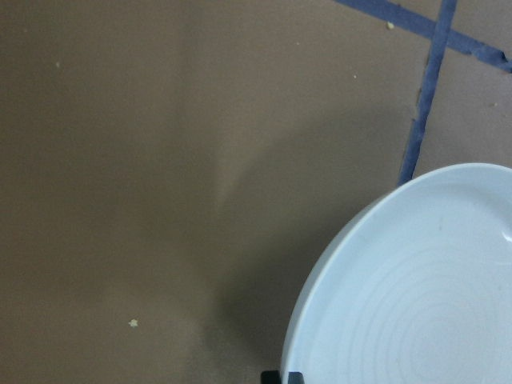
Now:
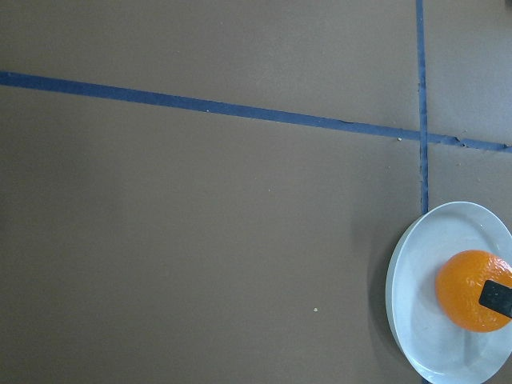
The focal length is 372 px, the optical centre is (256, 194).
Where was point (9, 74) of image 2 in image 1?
out of view
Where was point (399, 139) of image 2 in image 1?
[390, 26]
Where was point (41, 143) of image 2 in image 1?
out of view
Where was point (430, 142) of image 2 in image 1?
[450, 49]
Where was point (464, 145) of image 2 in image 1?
[511, 71]
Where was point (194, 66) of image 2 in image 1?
out of view
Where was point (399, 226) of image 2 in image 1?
[348, 195]
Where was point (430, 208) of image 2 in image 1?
[416, 172]
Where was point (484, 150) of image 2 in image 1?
out of view
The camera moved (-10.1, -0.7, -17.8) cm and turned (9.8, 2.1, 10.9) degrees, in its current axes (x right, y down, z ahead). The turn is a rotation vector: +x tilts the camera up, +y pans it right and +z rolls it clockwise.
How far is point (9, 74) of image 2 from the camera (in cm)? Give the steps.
Same point in image 1: out of view, so can't triangulate
Depth by eye ≈ 26.0 cm
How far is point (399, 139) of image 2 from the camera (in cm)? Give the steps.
Same point in image 1: (390, 26)
Lens distortion: small
With the camera's turn undone = (390, 26) rotated by (-9.8, -2.1, -10.9) degrees = (341, 80)
Parallax in y = 80 - 139 = -59 px
Pixels from centre = 80 - 194 = -114 px
Depth = (focal length · move down - pixels from centre · move ahead) / parallax = (372 · (-0.7) - (-114) · (-17.8)) / (-59) = (-260.4 - 2029.2) / (-59) = -2289.6 / (-59) = 38.8 cm
